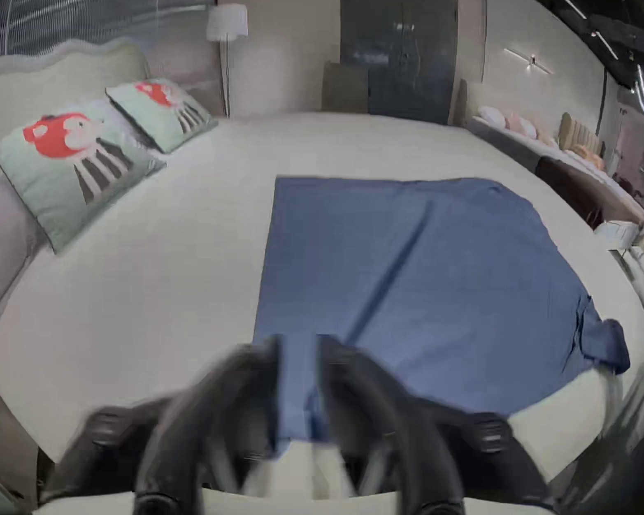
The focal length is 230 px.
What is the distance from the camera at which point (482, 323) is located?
0.233 metres

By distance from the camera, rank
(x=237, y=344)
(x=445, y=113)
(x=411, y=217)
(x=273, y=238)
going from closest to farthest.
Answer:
(x=237, y=344) < (x=273, y=238) < (x=411, y=217) < (x=445, y=113)

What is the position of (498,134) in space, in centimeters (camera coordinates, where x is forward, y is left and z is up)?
(170.4, -182.8, 118.4)

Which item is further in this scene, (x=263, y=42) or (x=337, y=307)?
(x=263, y=42)

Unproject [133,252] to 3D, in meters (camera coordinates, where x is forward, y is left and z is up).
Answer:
(0.296, 0.302, 0.002)

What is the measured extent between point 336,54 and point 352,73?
33.59 inches

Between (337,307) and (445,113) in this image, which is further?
(445,113)

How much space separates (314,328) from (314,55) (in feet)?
9.182

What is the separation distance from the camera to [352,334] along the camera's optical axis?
226 mm

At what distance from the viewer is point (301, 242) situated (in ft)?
1.068

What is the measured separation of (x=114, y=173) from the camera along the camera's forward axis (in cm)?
38.0

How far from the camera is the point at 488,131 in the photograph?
6.085ft

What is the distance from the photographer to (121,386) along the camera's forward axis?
158 millimetres

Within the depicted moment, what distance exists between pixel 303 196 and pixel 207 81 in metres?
2.293

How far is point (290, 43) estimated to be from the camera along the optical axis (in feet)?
5.808

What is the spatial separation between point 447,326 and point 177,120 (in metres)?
1.018

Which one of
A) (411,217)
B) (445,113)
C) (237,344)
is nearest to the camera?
(237,344)

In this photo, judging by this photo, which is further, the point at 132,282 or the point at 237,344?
the point at 132,282

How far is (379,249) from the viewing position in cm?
31.7

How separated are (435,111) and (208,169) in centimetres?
302.8

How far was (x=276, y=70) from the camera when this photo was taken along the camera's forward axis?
196.0 cm

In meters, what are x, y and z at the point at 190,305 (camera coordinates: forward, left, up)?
(0.243, 0.153, -0.060)

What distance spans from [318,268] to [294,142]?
21.50 inches
